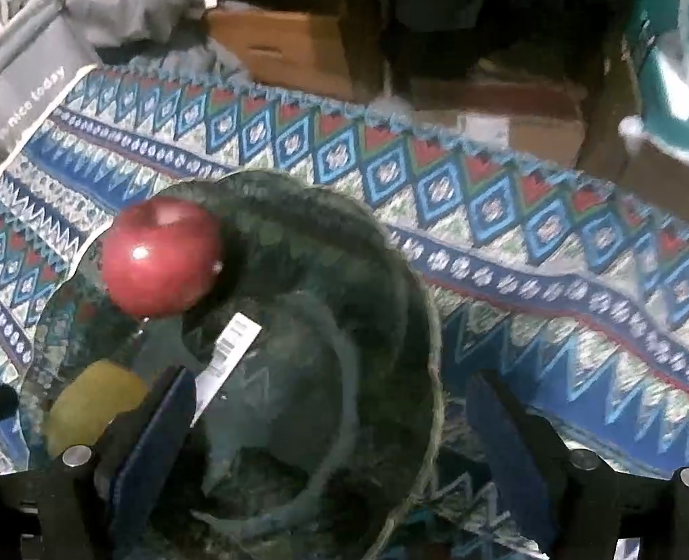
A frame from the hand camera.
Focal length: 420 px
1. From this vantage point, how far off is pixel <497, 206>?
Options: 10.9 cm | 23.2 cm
23.2 cm
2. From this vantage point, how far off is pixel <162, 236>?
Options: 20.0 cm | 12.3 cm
20.0 cm
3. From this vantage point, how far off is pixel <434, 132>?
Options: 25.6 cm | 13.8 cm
25.6 cm
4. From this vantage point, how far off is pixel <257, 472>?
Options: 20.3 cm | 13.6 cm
20.3 cm
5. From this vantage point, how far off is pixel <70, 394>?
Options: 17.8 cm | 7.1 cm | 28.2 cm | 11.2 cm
17.8 cm
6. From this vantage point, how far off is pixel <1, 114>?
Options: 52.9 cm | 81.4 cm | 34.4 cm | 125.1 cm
34.4 cm
